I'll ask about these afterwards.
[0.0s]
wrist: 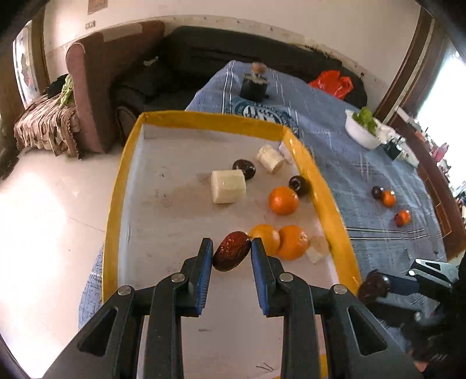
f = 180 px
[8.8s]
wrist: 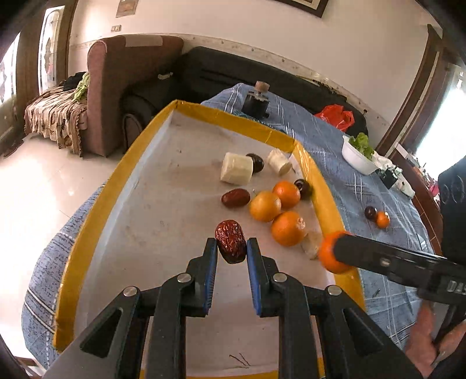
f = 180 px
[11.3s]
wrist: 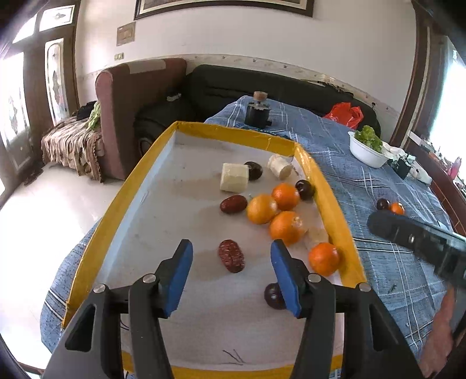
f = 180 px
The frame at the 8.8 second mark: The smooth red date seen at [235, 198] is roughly 2.0 centimetres across.
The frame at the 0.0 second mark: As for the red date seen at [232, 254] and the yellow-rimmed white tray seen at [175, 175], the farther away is the yellow-rimmed white tray.
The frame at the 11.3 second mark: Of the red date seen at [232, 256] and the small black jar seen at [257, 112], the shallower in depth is the red date.
